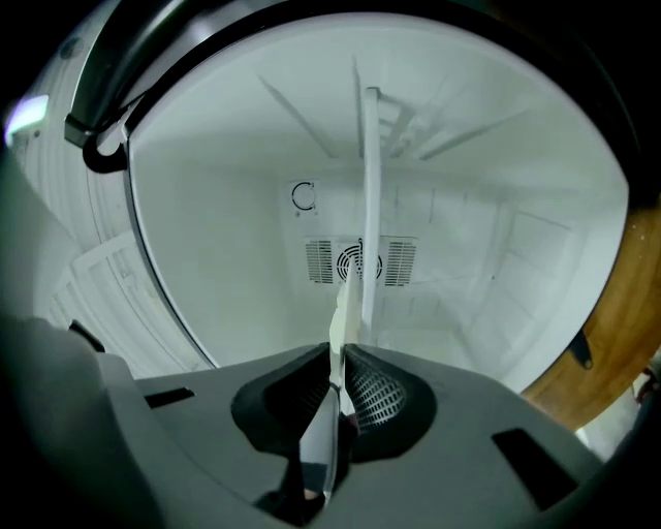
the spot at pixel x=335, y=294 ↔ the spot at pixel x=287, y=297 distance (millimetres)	107
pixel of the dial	x=304, y=194
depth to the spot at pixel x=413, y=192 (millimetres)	232
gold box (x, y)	can't see any gold box
